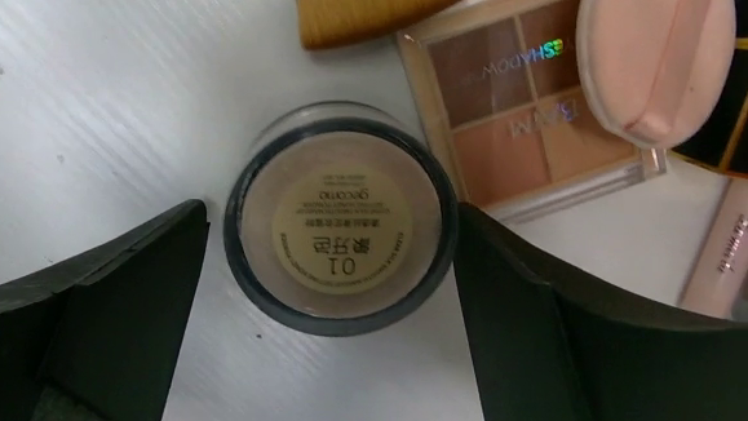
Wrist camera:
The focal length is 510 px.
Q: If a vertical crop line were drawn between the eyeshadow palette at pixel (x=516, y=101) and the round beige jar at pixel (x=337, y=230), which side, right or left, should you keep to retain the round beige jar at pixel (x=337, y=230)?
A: Left.
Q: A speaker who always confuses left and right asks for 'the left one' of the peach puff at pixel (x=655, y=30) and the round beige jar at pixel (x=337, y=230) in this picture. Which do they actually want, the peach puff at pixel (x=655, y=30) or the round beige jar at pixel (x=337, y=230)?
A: The peach puff.
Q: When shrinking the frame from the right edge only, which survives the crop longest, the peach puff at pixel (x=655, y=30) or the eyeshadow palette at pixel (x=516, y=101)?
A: The eyeshadow palette.
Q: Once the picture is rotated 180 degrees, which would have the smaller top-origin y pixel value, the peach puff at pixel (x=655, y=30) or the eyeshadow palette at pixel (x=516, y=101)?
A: The eyeshadow palette.
